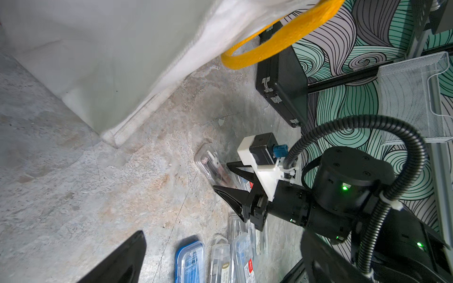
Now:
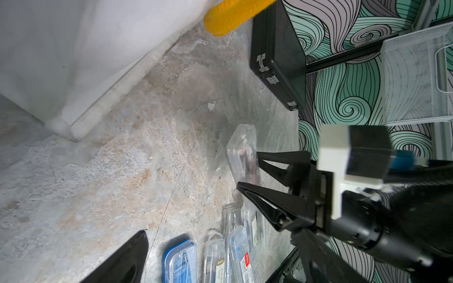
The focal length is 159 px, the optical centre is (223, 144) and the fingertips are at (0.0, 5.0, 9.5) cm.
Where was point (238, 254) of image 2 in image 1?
[242, 259]
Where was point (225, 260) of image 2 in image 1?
[230, 265]
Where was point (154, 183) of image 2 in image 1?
[172, 187]
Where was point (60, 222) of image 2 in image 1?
[100, 213]
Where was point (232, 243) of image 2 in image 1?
[237, 248]
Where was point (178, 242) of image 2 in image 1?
[189, 242]
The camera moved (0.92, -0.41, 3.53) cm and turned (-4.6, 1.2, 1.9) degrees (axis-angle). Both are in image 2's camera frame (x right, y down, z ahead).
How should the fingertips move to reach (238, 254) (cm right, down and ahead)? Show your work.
Match in image 1: (242, 259)
Lens distortion: small
Without the rotation = (242, 259) rotated by (4.6, -1.2, -1.9) degrees = (241, 240)
Shift in y = 240 - 254 = -14 px
Pixels from centre = 240 - 144 = 96 px
Depth = (focal length * move down - pixels from centre * move ahead) / shift = (159 * (-0.41) - 96 * 3.53) / (-14) = (-65.19 - 338.88) / (-14) = -404.07 / (-14) = 28.9 cm
Right of the camera ~ 2.8 cm
Down from the camera ~ 18.6 cm
Offset = (right, down, depth) - fingertips = (2.8, 18.6, 28.9) - (0.0, 5.0, 9.5) = (2.8, 13.6, 19.4) cm
Between the fingers? no
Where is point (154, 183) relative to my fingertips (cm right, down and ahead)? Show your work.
Match in image 1: (172, 187)
Lens distortion: small, but non-square pixels can throw off triangulation
Depth by eye ~ 21.2 cm
Right of the camera ~ -9.2 cm
Down from the camera ~ 4.9 cm
Offset = (right, down, depth) - fingertips = (-9.2, 4.9, 21.2) - (0.0, 5.0, 9.5) = (-9.2, -0.1, 11.7) cm
Between the fingers? no
